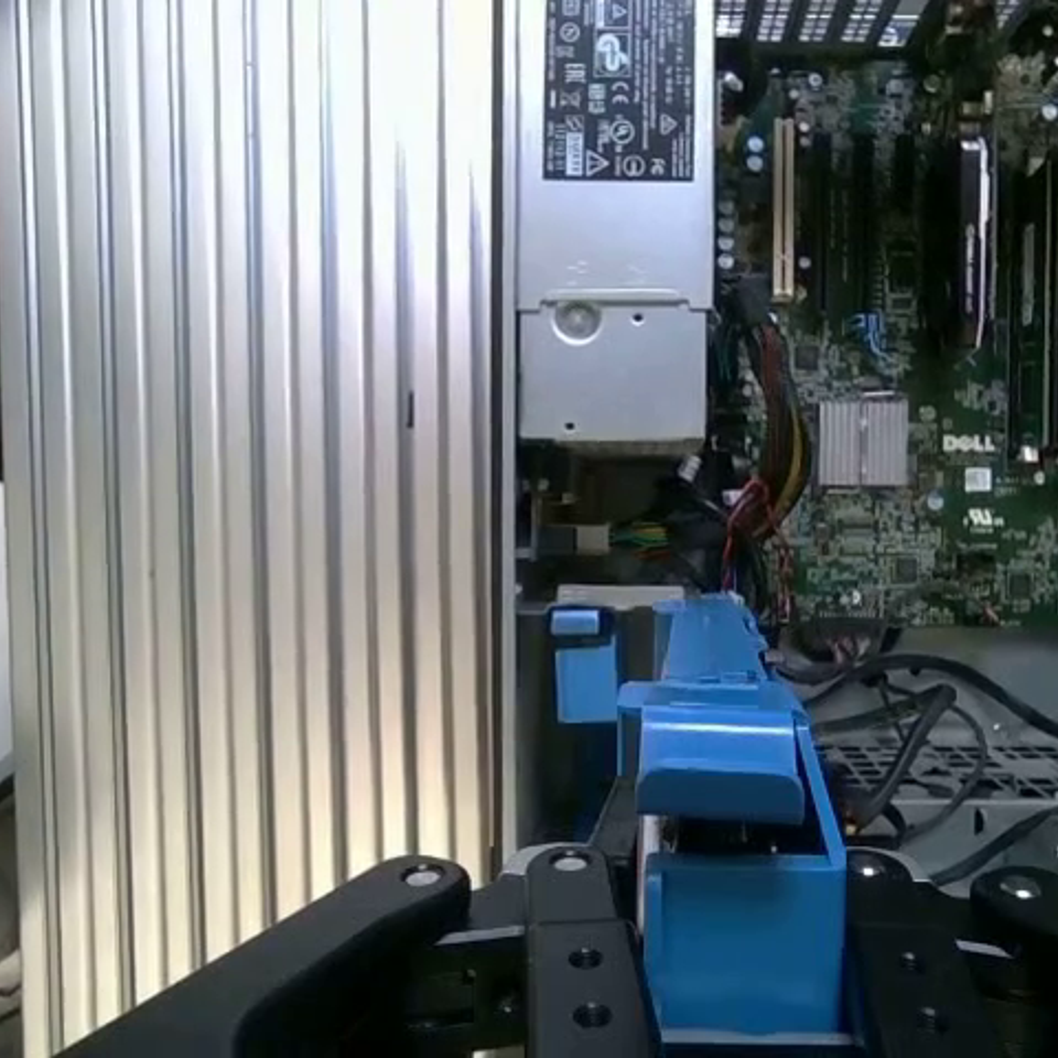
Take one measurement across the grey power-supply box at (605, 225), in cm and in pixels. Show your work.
Real size ≈ 6.5 cm
Edges: (516, 225), (712, 227)
Size in pixels = √((712 − 516)² + (227 − 225)²) = 196 px
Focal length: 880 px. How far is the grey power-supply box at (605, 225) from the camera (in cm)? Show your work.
Distance = focal length × real size / size in pixels = 880 × 6.5 / 196 = 29.2 cm
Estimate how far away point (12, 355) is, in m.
0.446
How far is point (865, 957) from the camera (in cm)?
9.0
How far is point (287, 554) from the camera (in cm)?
44.7
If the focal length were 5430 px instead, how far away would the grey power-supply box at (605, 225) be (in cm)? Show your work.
Distance = focal length × real size / size in pixels = 5430 × 6.5 / 196 = 180.1 cm
